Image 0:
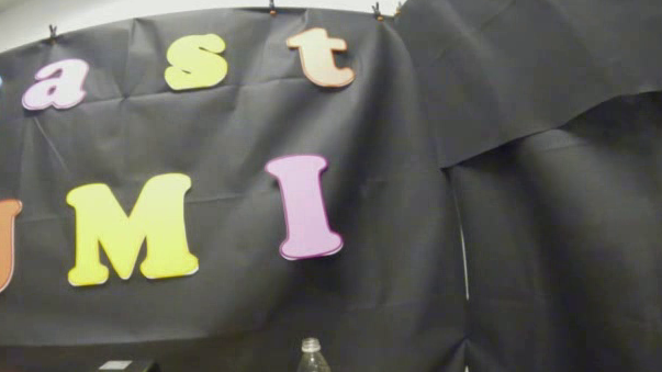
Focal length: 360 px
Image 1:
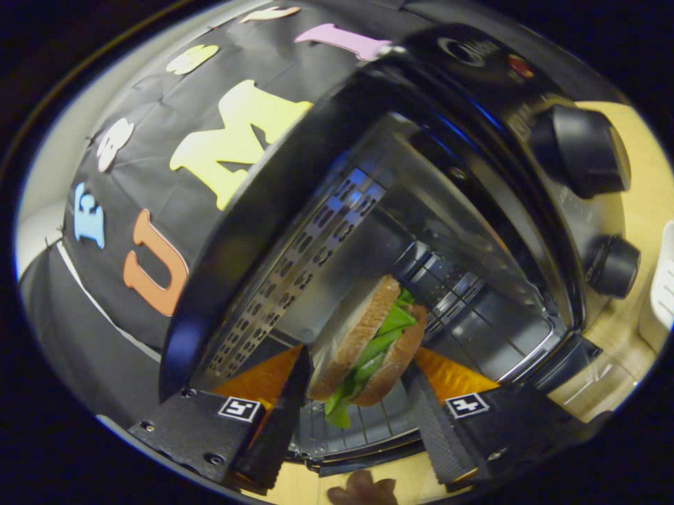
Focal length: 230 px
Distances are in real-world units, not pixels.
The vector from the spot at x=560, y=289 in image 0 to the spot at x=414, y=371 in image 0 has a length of 47.6 cm.
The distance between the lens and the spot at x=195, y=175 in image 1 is 45.0 cm.
